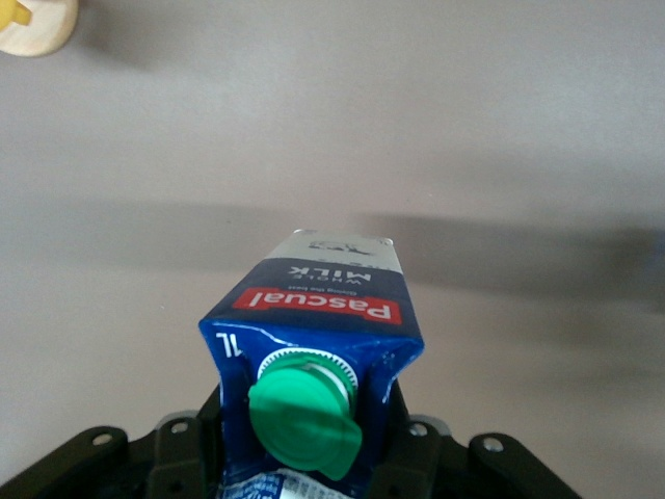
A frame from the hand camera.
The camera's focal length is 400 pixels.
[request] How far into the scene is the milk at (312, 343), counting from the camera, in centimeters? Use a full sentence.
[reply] The z-distance from the camera to the milk at (312, 343) is 11.6 cm.
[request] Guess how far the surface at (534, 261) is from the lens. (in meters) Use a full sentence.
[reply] The estimated depth of the surface at (534, 261) from the camera is 0.477 m.
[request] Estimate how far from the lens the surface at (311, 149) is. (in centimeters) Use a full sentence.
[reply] The camera sees the surface at (311, 149) at a depth of 45.7 cm.
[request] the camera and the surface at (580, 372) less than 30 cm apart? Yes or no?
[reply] No
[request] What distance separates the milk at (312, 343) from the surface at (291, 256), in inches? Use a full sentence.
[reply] The direct distance between the milk at (312, 343) and the surface at (291, 256) works out to 2.8 in.
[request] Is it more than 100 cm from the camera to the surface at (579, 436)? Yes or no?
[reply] No
